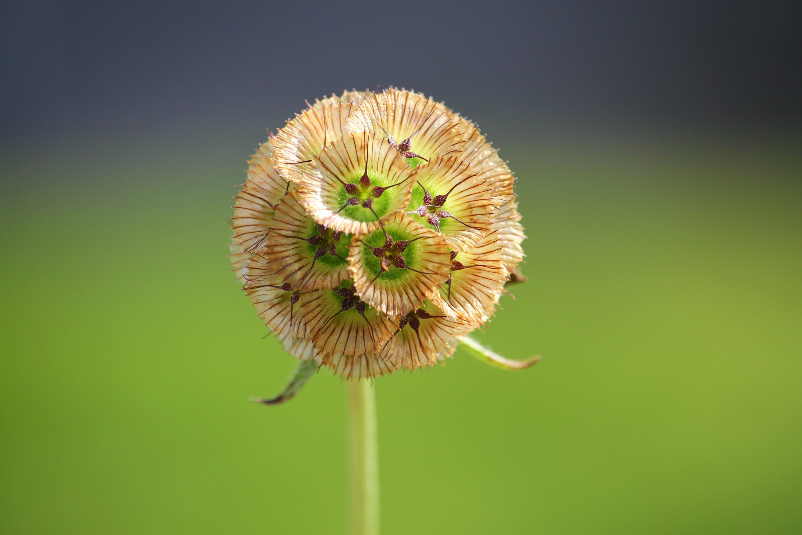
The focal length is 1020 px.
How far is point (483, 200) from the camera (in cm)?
9.8
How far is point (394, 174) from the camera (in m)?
0.096
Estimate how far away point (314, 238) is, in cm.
9.6
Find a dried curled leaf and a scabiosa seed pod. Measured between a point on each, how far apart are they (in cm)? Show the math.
Dried curled leaf: at (496, 356), depth: about 10.7 cm
Scabiosa seed pod: at (377, 234), depth: about 9.5 cm
Gap across the image: about 1.7 cm
Depth gap = 10.7 - 9.5 = 1.2 cm
Straight-line distance = sqrt(gap across the image^2 + depth gap^2) = sqrt(1.7^2 + 1.2^2) = 2.1 cm
